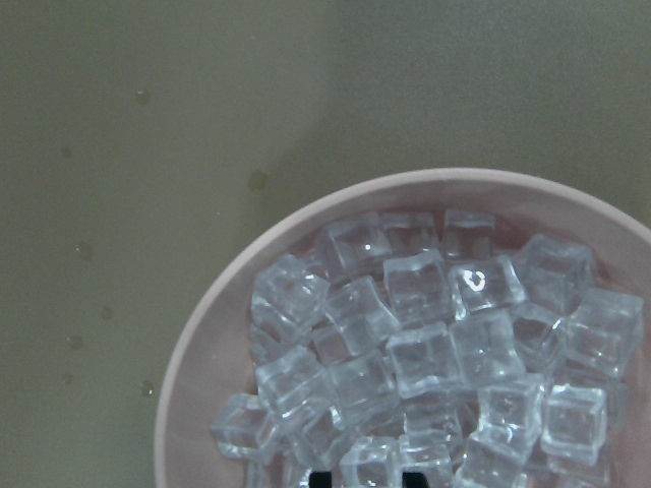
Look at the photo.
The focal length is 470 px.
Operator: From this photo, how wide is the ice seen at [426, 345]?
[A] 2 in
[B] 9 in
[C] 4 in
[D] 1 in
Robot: D
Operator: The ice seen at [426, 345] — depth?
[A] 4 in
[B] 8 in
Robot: B
